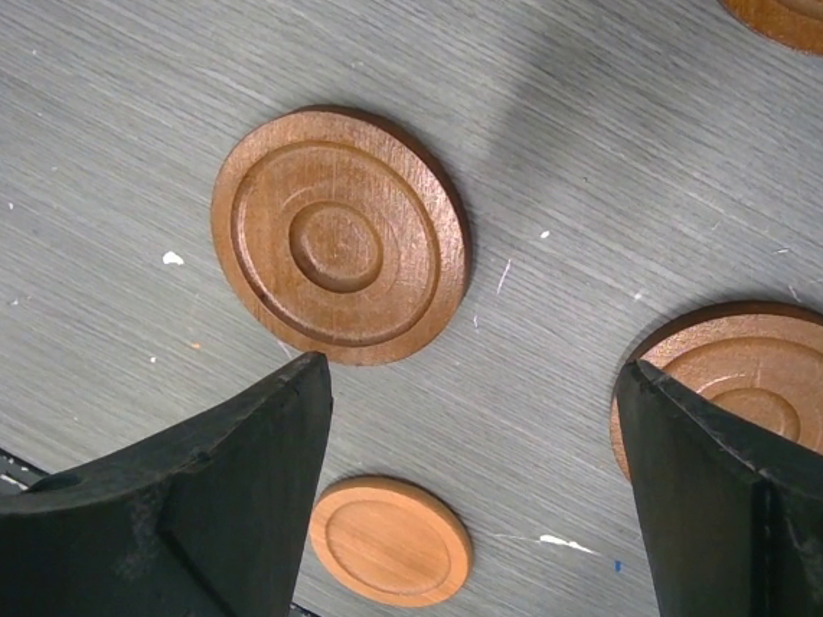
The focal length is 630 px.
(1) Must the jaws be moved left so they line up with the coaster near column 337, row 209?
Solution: yep
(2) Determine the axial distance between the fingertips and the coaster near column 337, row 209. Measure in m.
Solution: 0.102
